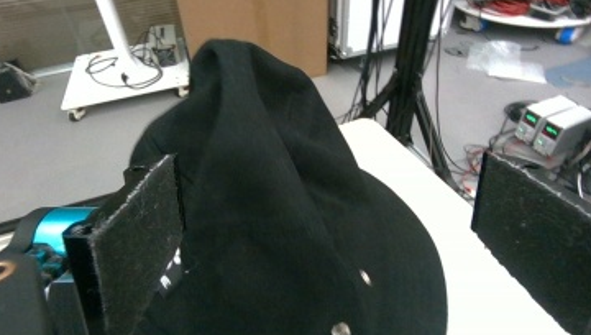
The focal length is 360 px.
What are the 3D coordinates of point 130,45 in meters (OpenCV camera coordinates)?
(-1.080, -0.801, 2.288)

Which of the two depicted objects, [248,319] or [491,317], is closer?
[248,319]

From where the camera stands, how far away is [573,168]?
4.323 feet

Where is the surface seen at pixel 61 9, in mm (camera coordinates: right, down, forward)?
(-1421, -963, 2103)

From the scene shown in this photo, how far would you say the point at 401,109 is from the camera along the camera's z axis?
1.45 m

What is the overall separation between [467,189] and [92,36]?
7.751 feet

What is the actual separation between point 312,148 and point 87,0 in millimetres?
2520

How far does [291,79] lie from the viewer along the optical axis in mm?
241

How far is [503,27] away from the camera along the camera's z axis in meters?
2.50

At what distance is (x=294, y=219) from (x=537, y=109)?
5.598ft

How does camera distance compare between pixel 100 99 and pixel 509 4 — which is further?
pixel 509 4

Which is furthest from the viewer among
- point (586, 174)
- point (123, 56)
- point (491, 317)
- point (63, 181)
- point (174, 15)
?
point (174, 15)

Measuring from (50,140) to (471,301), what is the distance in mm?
1952

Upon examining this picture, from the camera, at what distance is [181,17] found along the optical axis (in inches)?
66.18

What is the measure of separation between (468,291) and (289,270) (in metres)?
0.32

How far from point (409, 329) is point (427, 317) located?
1.9 cm

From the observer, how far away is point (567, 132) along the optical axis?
55.48 inches

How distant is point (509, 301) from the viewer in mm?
393

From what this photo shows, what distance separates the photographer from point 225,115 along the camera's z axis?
16.0 centimetres

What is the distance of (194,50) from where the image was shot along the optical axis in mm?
1802

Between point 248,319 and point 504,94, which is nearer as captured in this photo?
point 248,319

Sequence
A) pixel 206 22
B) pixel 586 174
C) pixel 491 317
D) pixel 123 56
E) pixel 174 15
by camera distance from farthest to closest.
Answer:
pixel 174 15 → pixel 123 56 → pixel 206 22 → pixel 586 174 → pixel 491 317

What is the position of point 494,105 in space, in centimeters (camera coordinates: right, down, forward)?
(101.5, -31.4, 181.2)
